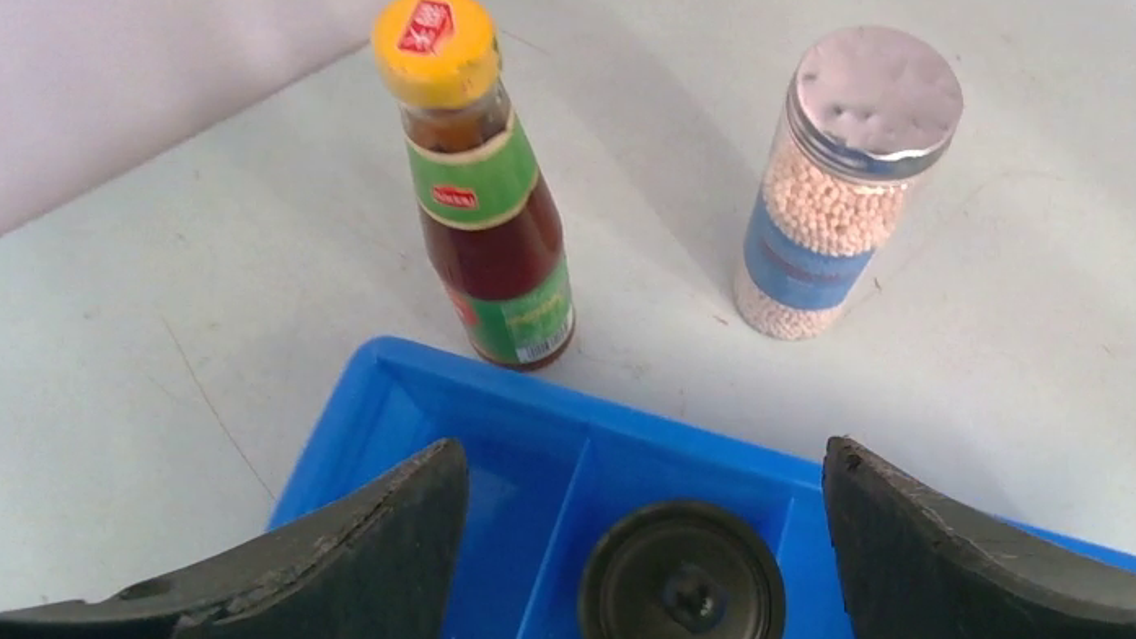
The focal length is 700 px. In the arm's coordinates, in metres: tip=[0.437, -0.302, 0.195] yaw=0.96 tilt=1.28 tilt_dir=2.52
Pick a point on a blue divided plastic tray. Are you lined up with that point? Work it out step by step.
Blue divided plastic tray: at (365, 405)
Going straight down, the gripper lands at: (638, 517)
Offset right in the picture ≈ -0.101 m
Offset up in the picture ≈ 0.049 m
Picture right, in the arm's axes = (cos(yaw), sin(yaw)) = (cos(0.96), sin(0.96)) = (0.574, 0.819)
Picture up, in the arm's axes = (-sin(yaw), cos(yaw)) = (-0.819, 0.574)
Move = offset right * picture right + offset up * picture up = -0.101 * (0.574, 0.819) + 0.049 * (-0.819, 0.574) = (-0.098, -0.055) m
New position = tip + move = (0.437, -0.302) + (-0.098, -0.055) = (0.339, -0.357) m
Length of the move = sqrt((-0.098)^2 + (-0.055)^2) = 0.112 m
Lined up (within 0.02 m)? 0.112 >= 0.02, so no
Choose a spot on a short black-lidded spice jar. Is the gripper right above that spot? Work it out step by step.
Short black-lidded spice jar: at (683, 603)
Going straight down, the gripper lands at: (638, 517)
Offset right in the picture ≈ 0.013 m
Offset up in the picture ≈ -0.025 m
Picture right, in the arm's axes = (cos(yaw), sin(yaw)) = (cos(0.96), sin(0.96)) = (0.574, 0.819)
Picture up, in the arm's axes = (-sin(yaw), cos(yaw)) = (-0.819, 0.574)
Move = offset right * picture right + offset up * picture up = 0.013 * (0.574, 0.819) + (-0.025) * (-0.819, 0.574) = (0.028, -0.004) m
New position = tip + move = (0.437, -0.302) + (0.028, -0.004) = (0.465, -0.306) m
Length of the move = sqrt(0.028^2 + (-0.004)^2) = 0.028 m
Lined up (within 0.02 m)? 0.028 >= 0.02, so no
